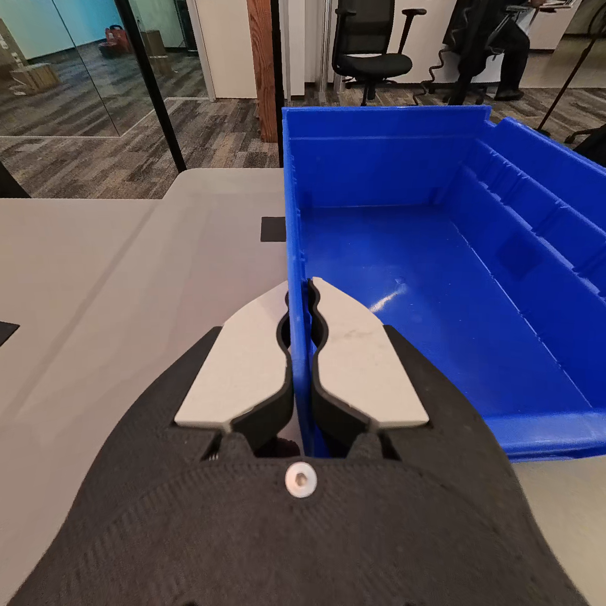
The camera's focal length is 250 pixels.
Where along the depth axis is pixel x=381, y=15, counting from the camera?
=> 197.4 cm
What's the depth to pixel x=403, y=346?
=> 8.5 cm
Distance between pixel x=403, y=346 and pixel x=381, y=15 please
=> 299.0 cm
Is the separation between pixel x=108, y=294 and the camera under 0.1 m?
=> no
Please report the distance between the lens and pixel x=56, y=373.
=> 18.9 cm
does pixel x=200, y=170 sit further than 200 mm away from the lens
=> yes
